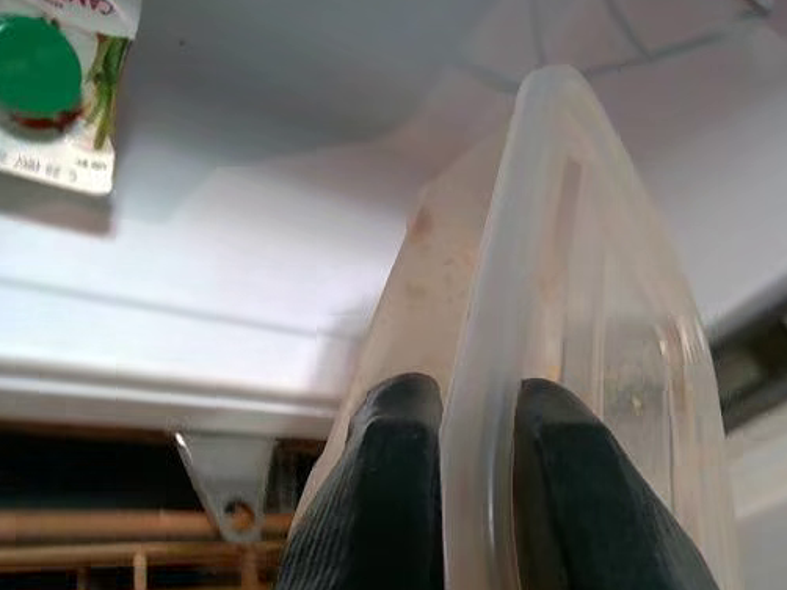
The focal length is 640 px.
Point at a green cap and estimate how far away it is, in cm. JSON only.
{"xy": [25, 66], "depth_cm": 21.0}
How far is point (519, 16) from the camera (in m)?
0.368
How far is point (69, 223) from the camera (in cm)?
24.8
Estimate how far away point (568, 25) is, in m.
0.366
